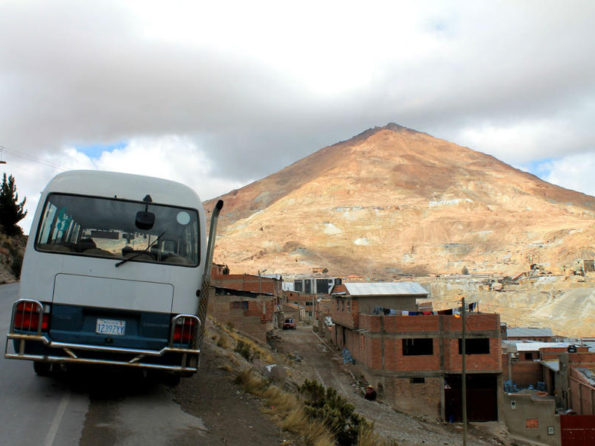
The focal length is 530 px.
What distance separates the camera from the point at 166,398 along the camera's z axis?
312 inches

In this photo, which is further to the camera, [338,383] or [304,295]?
[304,295]

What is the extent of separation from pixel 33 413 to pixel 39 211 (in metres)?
2.53

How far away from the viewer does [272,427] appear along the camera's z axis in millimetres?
7473

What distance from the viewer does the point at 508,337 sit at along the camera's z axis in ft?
146

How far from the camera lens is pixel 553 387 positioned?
113ft

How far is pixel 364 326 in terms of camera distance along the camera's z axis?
1205 inches

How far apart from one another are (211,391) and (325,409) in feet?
6.58

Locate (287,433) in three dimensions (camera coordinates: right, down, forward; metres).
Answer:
(-0.14, 2.91, 7.29)

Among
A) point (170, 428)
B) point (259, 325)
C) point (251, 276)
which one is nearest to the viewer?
point (170, 428)

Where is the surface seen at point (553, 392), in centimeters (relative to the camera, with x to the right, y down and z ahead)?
(1677, 1107, 3434)

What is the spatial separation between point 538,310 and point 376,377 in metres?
49.5

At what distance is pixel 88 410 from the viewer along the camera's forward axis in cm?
678

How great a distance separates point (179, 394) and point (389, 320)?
828 inches

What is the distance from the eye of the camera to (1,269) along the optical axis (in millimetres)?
39721

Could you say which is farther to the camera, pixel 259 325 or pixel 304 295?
pixel 304 295

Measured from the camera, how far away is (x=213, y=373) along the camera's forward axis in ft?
34.3

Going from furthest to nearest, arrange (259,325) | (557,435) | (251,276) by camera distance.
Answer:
(251,276) > (259,325) > (557,435)

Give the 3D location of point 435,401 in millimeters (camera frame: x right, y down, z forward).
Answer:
(7186, 9327, 27434)

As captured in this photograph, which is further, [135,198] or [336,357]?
[336,357]

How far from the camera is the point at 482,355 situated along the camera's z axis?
27485 mm

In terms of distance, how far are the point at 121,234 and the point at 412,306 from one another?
3100 cm

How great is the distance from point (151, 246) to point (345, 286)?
31.3 metres
